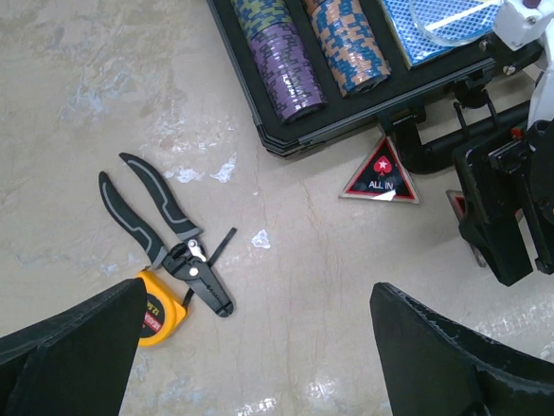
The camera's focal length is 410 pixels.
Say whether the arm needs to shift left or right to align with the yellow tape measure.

Left

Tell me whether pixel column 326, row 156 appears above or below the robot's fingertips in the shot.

Above

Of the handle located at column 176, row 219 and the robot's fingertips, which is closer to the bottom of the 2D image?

The robot's fingertips

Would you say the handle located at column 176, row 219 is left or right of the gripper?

Left

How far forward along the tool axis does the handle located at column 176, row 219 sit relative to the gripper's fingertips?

0.165 m

